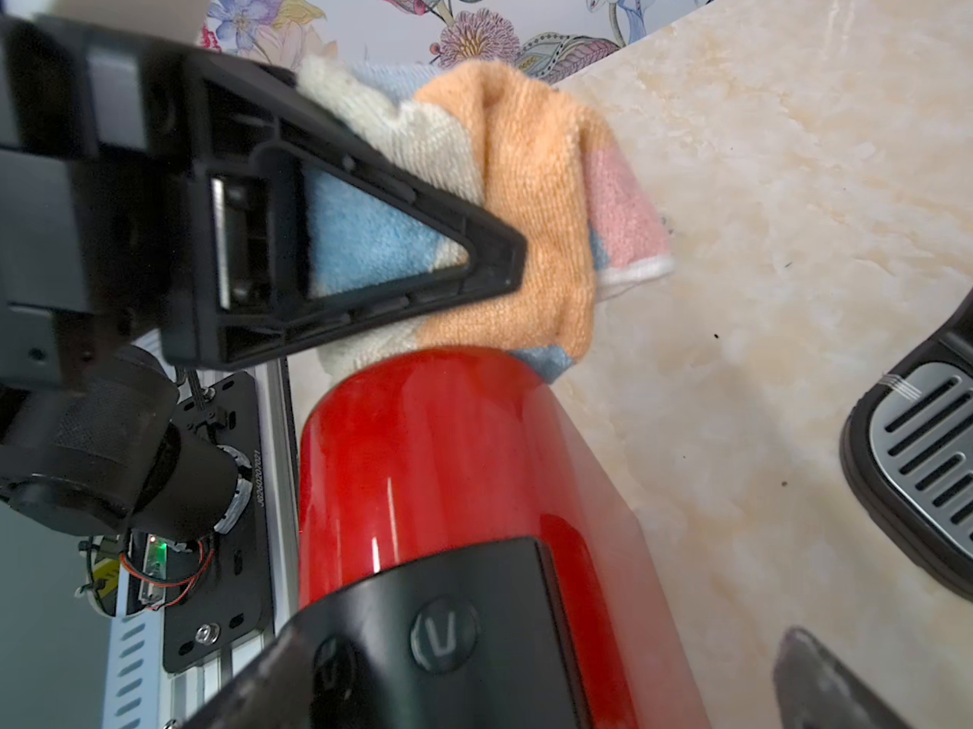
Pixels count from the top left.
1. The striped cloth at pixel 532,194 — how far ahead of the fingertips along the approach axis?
6.6 centimeters
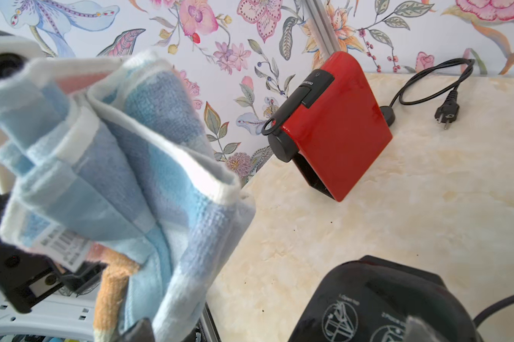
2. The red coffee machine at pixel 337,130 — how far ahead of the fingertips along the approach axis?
40.4 centimeters
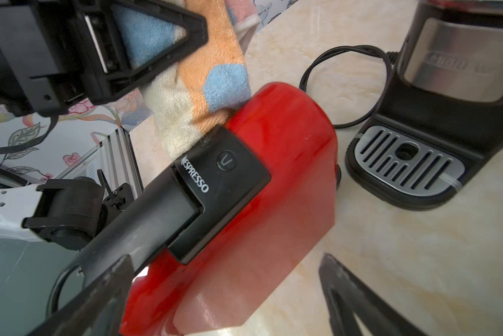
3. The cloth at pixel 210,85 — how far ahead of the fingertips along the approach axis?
7.3 centimeters
